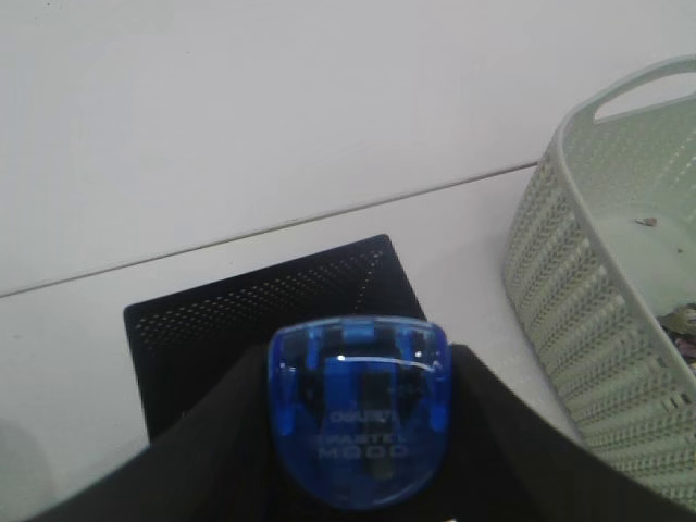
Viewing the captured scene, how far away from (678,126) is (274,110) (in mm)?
207

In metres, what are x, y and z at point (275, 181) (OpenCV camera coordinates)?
(-0.039, -0.033, 0.284)

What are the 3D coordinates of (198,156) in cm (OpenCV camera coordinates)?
(-8.0, -4.6, 28.5)

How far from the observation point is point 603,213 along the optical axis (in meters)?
0.30

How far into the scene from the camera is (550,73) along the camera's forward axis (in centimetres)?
35.5

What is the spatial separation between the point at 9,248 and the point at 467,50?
0.947ft

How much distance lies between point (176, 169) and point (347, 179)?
0.294ft

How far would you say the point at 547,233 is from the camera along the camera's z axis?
0.21m

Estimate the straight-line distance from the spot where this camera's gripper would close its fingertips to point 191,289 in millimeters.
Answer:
47

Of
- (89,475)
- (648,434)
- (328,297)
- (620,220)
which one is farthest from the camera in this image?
(620,220)

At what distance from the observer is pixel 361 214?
28.0 centimetres

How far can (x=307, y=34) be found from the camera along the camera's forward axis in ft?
1.12

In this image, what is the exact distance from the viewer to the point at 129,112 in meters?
0.29

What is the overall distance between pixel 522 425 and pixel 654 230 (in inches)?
10.26

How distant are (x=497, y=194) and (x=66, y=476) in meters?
0.24

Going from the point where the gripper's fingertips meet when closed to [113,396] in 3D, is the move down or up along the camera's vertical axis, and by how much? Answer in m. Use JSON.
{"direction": "down", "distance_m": 0.031}

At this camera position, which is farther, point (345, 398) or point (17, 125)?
point (17, 125)

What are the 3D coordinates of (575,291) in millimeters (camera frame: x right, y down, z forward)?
(83, 18, 196)

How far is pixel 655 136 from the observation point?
0.26 metres

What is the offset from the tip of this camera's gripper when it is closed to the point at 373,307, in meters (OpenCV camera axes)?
(0.005, -0.013, 0.034)

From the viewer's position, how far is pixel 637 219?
30.2cm

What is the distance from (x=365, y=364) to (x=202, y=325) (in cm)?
5.4

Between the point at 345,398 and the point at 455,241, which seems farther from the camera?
the point at 455,241

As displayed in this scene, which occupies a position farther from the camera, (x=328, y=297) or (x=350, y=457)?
(x=328, y=297)

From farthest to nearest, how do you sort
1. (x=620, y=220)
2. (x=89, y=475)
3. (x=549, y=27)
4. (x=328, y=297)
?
(x=549, y=27), (x=620, y=220), (x=89, y=475), (x=328, y=297)

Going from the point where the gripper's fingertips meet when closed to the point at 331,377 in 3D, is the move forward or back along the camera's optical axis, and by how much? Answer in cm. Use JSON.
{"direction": "back", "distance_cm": 2.1}

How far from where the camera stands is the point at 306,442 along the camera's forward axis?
10.2 cm
